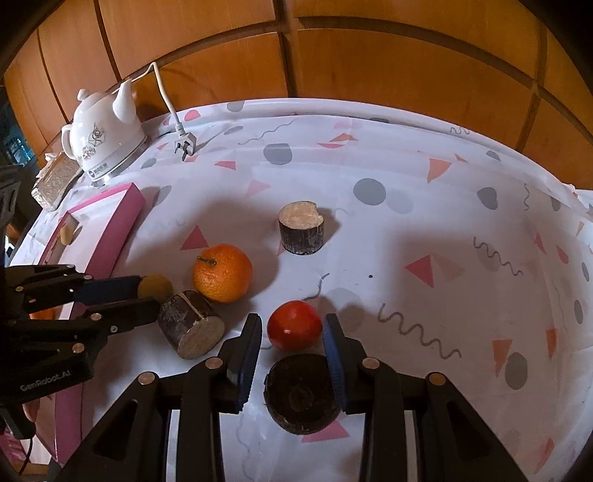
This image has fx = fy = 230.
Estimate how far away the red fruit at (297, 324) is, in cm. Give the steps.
Physical span: about 3.1 cm
Endpoints: (267, 334), (320, 317)
Span in pixels = sqrt((320 - 267)^2 + (334 - 317)^2) = 56 px
Depth = focal length * physical span / span in pixels = 230 * 3.1 / 56 = 12.7 cm
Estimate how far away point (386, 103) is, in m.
0.25
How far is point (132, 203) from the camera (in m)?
0.20
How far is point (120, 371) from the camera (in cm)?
12.0
